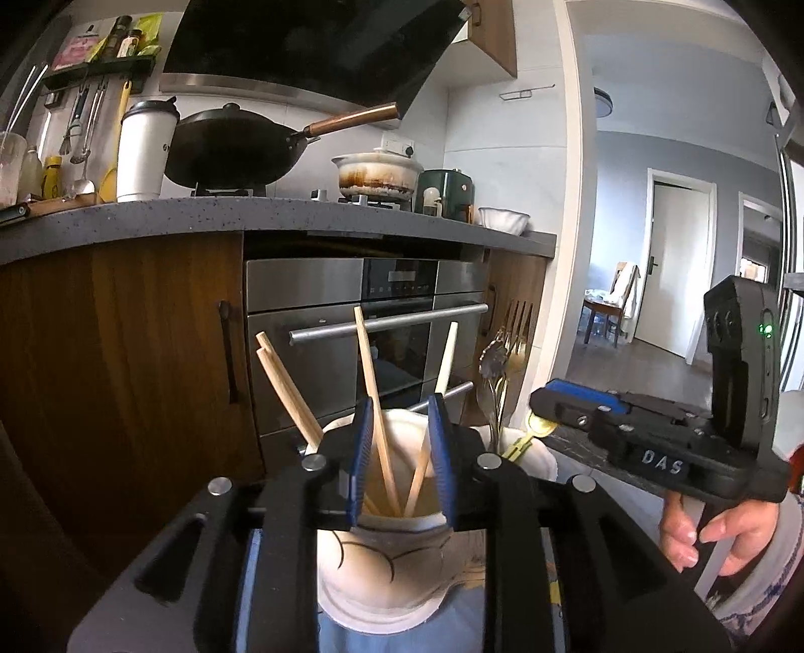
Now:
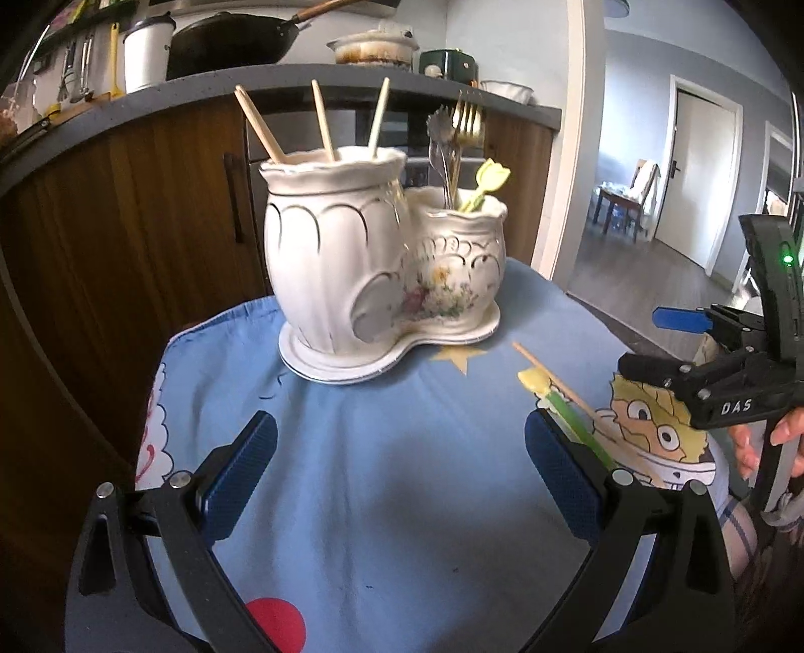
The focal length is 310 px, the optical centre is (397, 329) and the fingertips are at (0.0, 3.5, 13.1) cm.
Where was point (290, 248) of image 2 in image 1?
[354, 572]
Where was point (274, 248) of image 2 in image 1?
[332, 567]
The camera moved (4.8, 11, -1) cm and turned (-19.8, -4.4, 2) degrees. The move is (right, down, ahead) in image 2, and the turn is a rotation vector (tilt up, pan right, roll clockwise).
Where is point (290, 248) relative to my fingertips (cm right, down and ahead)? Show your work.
In image 1: (354, 572)
Lens distortion: too large to triangulate
Estimated depth ≈ 15.0 cm
Right of the camera ≈ -5.5 cm
Down from the camera ≈ -4.2 cm
From the fingertips = (right, down, depth) − fingertips = (-5.5, -4.2, 15.0) − (0.0, 3.5, 13.1) = (-5.5, -7.7, 1.9) cm
Would the fingertips close on that exact spot? no
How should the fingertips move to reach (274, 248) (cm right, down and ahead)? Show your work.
In image 1: (332, 567)
Lens distortion: too large to triangulate
Estimated depth ≈ 15.6 cm
Right of the camera ≈ -6.8 cm
Down from the camera ≈ -4.4 cm
From the fingertips = (right, down, depth) − fingertips = (-6.8, -4.4, 15.6) − (0.0, 3.5, 13.1) = (-6.8, -7.9, 2.5) cm
Would the fingertips close on that exact spot? no
